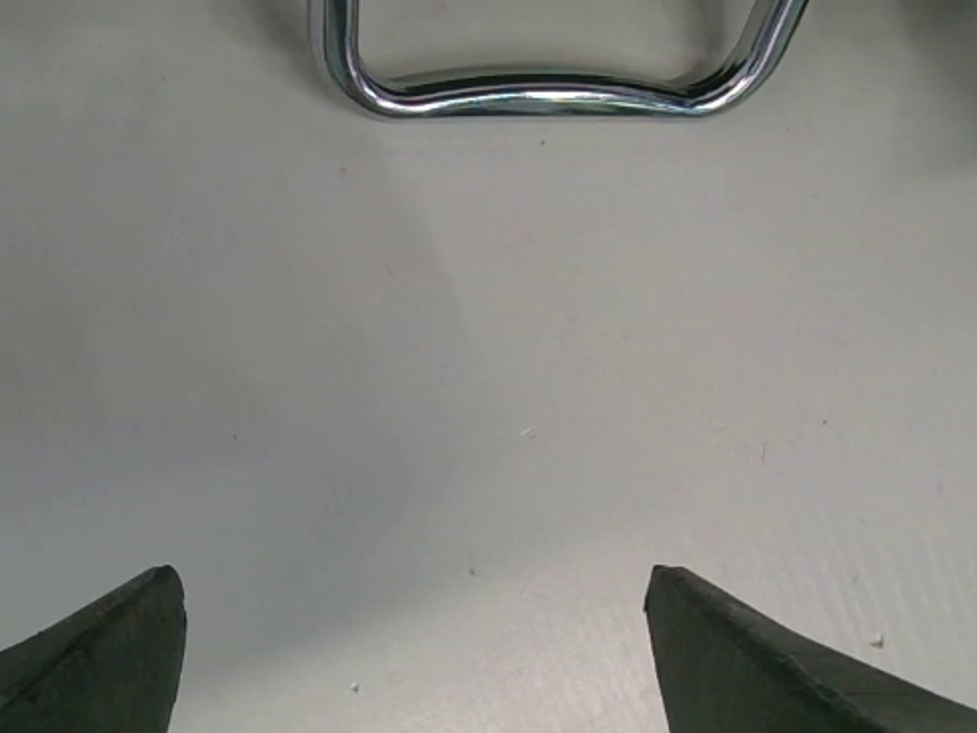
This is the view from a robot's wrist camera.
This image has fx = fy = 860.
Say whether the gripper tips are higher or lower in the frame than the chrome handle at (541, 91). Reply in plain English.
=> The gripper tips are lower in the frame.
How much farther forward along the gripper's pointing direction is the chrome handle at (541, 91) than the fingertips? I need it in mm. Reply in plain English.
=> Ignoring sideways offset, the chrome handle at (541, 91) is ahead of the fingertips along the approach axis by 119 millimeters.
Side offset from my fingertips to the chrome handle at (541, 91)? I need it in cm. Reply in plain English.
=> For the fingers to line up with the chrome handle at (541, 91), the hand should shift 3.0 centimeters to the right.
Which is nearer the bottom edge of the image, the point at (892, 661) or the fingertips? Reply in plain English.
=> The point at (892, 661) is nearer the bottom of the image than the fingertips.
